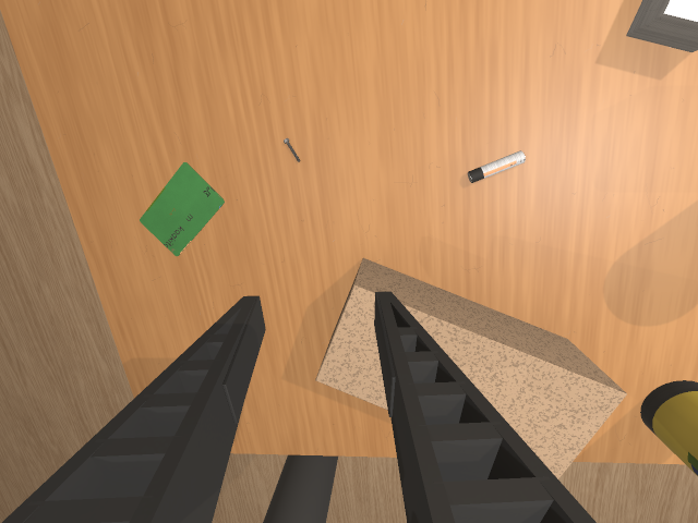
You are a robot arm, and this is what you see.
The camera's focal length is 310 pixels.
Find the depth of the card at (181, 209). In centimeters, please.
31.3 cm

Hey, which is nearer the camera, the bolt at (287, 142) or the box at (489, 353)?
the box

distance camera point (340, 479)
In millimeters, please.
1286 mm

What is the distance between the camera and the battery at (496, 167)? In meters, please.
0.255 m

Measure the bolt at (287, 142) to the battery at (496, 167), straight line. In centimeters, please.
18.3 cm

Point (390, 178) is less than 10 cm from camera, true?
no

